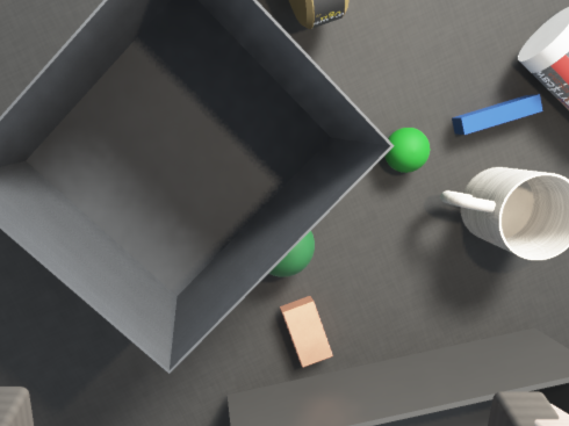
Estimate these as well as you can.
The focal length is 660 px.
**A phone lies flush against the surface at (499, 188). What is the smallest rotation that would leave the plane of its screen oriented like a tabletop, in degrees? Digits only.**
89

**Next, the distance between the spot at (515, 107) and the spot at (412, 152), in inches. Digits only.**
4

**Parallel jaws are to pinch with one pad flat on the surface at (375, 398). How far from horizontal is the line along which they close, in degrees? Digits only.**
0

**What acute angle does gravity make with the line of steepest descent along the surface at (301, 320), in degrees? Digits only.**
90

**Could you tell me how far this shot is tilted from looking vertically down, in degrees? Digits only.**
11

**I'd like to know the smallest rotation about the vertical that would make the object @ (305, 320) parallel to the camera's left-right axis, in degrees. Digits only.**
71

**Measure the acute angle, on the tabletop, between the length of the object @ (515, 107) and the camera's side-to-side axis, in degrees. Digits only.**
16

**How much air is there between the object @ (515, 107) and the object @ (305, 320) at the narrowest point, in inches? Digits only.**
8

